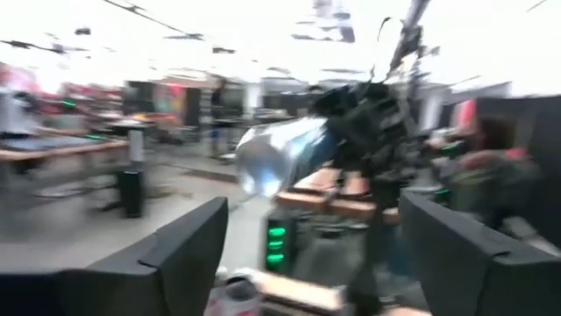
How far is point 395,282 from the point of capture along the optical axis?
1.829m

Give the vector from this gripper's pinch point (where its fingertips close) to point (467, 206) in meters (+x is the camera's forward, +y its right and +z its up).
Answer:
(1.585, 1.105, -0.260)

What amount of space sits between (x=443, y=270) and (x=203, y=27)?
5.746m

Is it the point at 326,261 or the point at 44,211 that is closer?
the point at 326,261

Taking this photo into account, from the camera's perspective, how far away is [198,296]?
0.080m

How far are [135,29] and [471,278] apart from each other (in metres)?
5.665

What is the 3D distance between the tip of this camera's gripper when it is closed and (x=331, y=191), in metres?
1.822

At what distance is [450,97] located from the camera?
15.236ft

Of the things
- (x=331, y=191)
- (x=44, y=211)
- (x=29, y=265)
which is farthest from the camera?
(x=44, y=211)

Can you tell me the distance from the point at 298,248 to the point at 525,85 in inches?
162.14

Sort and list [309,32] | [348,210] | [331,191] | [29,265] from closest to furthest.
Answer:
[348,210]
[331,191]
[29,265]
[309,32]

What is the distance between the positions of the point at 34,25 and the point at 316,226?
4.517 m

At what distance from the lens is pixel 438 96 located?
15.352 feet

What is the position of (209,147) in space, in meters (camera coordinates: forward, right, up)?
(5.825, -1.482, 0.271)

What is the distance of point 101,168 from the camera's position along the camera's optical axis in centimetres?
341.5

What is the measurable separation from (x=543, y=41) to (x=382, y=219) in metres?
4.917

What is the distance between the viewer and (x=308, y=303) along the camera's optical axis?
0.800m

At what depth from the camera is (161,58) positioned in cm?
504.5

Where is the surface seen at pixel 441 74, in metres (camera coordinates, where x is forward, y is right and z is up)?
(4.652, 2.626, 1.419)

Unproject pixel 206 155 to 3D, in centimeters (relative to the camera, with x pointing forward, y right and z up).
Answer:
(596.9, -159.2, 9.3)

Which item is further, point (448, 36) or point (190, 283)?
point (448, 36)

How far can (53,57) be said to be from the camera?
383.6 cm

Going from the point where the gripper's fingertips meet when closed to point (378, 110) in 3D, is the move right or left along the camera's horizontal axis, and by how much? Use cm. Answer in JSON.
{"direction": "right", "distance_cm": 11.1}

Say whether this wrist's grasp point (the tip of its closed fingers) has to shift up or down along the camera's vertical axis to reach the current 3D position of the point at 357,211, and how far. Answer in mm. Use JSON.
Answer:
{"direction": "down", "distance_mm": 283}

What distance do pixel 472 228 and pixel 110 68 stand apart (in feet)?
17.984

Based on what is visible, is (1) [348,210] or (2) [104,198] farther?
(2) [104,198]

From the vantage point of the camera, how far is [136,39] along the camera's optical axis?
471.6 centimetres
